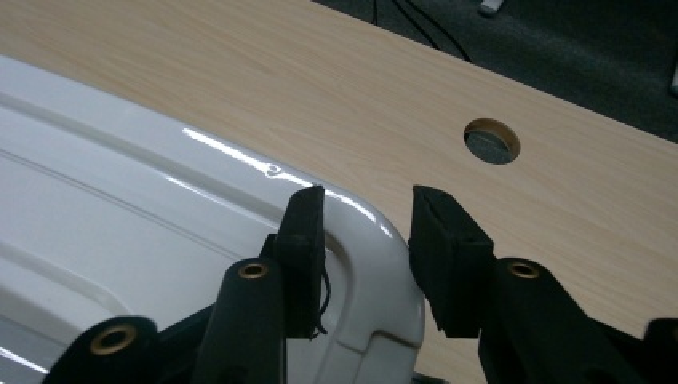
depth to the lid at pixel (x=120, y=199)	4.6 in.
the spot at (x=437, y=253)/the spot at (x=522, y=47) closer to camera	The spot at (x=437, y=253).
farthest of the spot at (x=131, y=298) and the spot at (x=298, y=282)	The spot at (x=131, y=298).
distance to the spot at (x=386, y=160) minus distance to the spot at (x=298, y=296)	8.4 in.
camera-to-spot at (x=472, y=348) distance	8.7 in.
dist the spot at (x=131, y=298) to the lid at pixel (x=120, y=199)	1.3 in.
